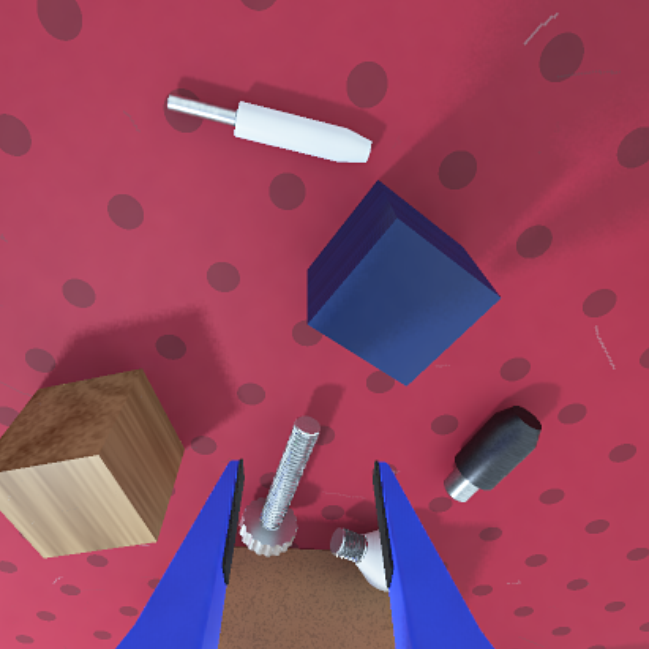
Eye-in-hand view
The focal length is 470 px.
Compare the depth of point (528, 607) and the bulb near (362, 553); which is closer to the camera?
The bulb near (362, 553).
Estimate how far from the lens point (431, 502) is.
20.8 cm.
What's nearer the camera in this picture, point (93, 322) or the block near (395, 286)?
The block near (395, 286).
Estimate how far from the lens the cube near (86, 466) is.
13.2 cm.
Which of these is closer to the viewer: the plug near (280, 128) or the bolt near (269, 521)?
The plug.
